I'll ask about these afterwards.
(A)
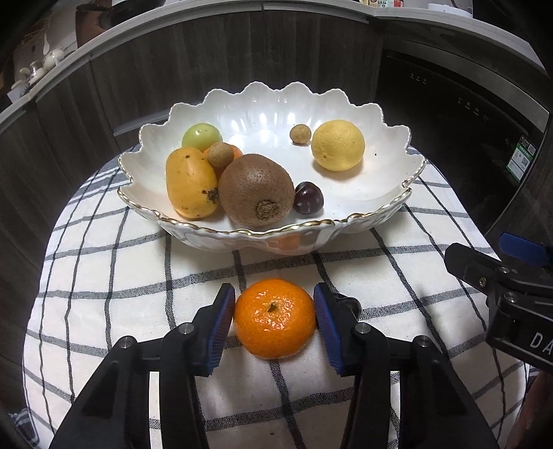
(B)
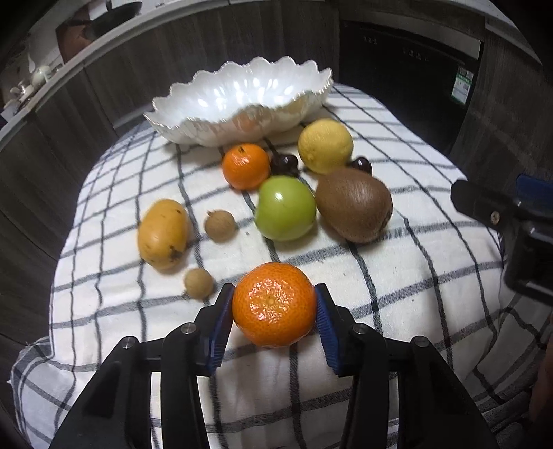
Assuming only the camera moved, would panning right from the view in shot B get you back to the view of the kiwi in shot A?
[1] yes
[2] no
1
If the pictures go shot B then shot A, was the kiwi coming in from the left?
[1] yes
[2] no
2
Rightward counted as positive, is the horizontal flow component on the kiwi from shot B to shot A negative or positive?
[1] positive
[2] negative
2
